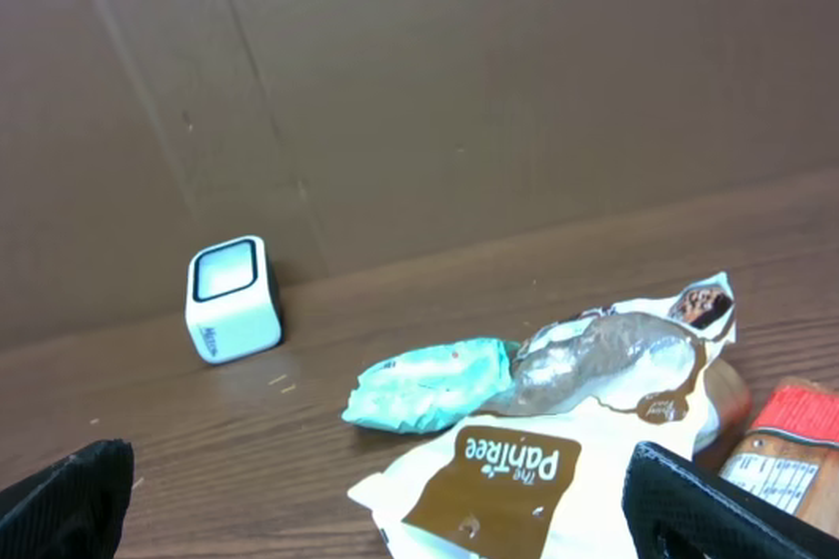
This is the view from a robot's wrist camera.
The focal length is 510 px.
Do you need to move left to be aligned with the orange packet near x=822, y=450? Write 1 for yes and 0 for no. 0
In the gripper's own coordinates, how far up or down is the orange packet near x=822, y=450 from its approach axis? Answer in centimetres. The up/down move of the end effector in its own frame that lines it up with the orange packet near x=822, y=450 is 9.6 centimetres down.
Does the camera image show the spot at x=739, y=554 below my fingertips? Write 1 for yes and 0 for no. 1.
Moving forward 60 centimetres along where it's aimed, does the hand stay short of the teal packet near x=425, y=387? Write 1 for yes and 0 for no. 0
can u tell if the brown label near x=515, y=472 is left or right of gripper Measured against the claw, the brown label near x=515, y=472 lies right.
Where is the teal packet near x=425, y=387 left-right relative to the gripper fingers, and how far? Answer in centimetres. Centering the tool tip on the teal packet near x=425, y=387 calls for a sideways translation of 3.5 centimetres to the right.
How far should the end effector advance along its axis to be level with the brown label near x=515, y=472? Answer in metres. The along-axis distance from the fingertips to the brown label near x=515, y=472 works out to 0.108 metres.
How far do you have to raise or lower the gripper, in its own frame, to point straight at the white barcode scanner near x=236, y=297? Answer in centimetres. The up/down offset of the white barcode scanner near x=236, y=297 from the tool axis, in gripper coordinates, is 15.9 centimetres down.
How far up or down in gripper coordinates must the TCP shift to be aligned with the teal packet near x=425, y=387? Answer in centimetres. The TCP, moving up or down in the end effector's frame to center on the teal packet near x=425, y=387, needs to go 15.0 centimetres down.
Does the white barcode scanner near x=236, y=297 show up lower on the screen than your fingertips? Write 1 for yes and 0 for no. 0.
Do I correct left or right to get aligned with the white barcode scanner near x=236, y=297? Relative to the gripper, the white barcode scanner near x=236, y=297 is on the left.
